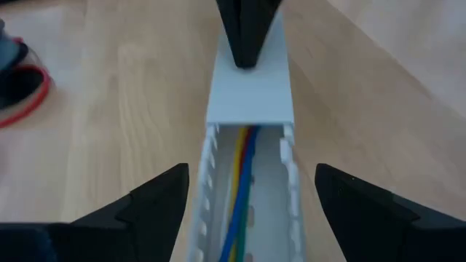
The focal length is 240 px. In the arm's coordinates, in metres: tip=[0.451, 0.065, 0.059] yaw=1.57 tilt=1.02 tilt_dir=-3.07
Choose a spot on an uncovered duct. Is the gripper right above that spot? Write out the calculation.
Uncovered duct: at (251, 171)
Where the gripper would land: (261, 213)
Error right in the image: about -0.004 m
Error up in the image: about 0.029 m
Image right, in the arm's axes = (cos(yaw), sin(yaw)) = (cos(1.57), sin(1.57)) = (0.001, 1.000)
Image up, in the arm's axes = (-sin(yaw), cos(yaw)) = (-1.000, 0.001)
Move = error right * image right + error up * image up = -0.004 * (0.001, 1.000) + 0.029 * (-1.000, 0.001) = (-0.029, -0.004) m
New position = tip + move = (0.451, 0.065) + (-0.029, -0.004) = (0.422, 0.061) m
Distance to move = sqrt((-0.029)^2 + (-0.004)^2) = 0.029 m
Lined up (within 0.02 m)? 0.029 >= 0.02, so no
